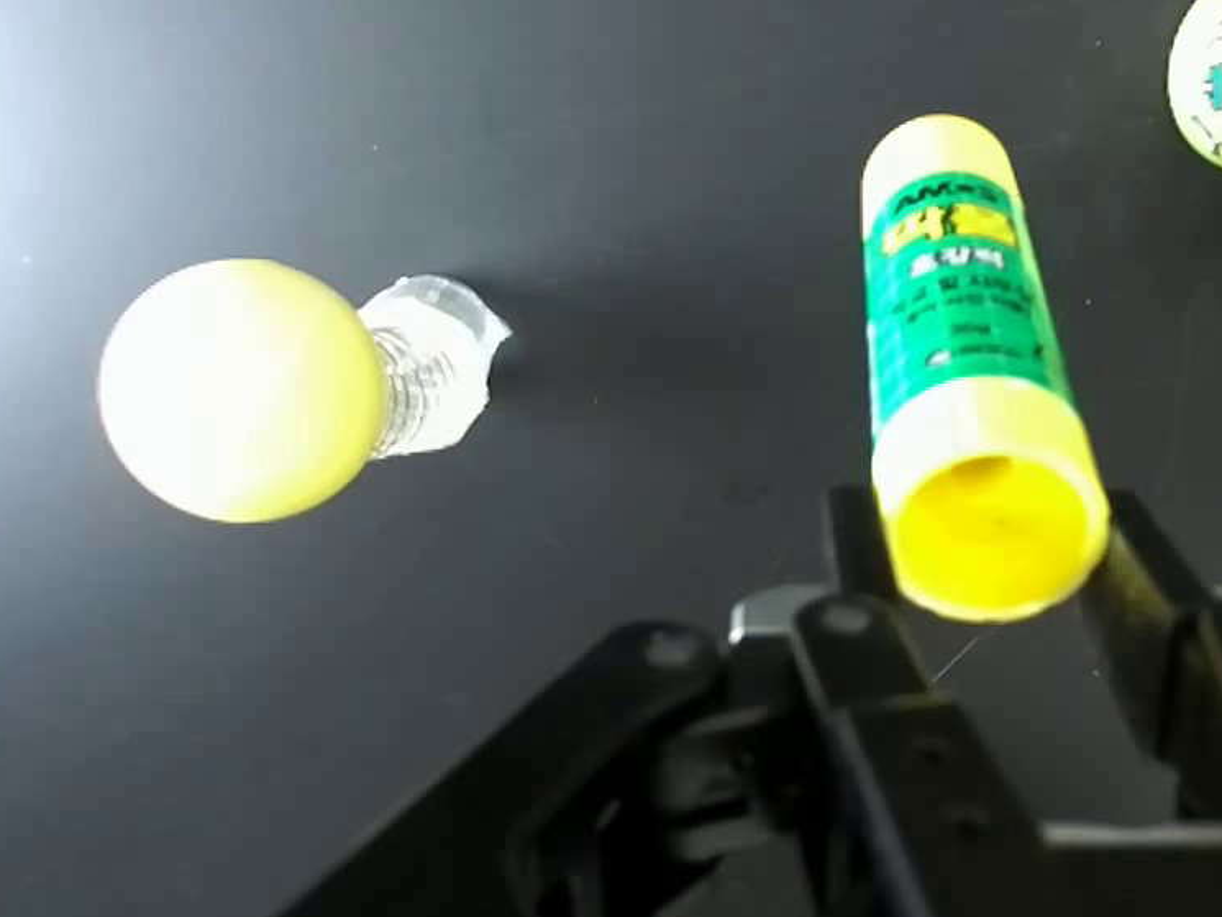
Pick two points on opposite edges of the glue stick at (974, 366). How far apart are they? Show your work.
True size ≈ 2.7 cm
Opposite edges: (872, 395), (1056, 343)
Size in the image = sqrt((1056 - 872)^2 + (395 - 343)^2) = 191 px
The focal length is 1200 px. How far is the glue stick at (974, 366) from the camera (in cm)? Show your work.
Depth = focal length * true size / size in the image = 1200 * 2.7 / 191 = 17.0 cm
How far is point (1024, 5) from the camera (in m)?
0.47
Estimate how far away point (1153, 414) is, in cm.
53.8
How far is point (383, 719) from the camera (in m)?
0.55
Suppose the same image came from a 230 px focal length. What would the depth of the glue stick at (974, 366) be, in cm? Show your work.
Depth = focal length * true size / size in the image = 230 * 2.7 / 191 = 3.3 cm
